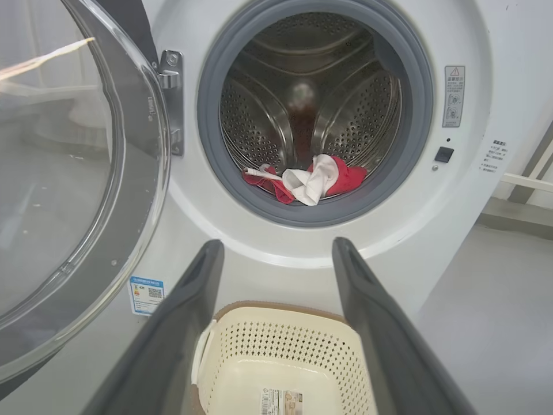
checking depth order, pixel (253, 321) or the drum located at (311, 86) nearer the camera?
Pixel (253, 321)
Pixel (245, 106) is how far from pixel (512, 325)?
About 0.939 meters
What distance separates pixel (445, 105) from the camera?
About 0.372 meters
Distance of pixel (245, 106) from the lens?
About 0.681 meters
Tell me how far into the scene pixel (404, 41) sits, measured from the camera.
About 0.331 meters
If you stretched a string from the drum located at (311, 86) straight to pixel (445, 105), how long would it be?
About 0.341 meters
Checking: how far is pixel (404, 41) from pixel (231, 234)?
About 0.379 meters
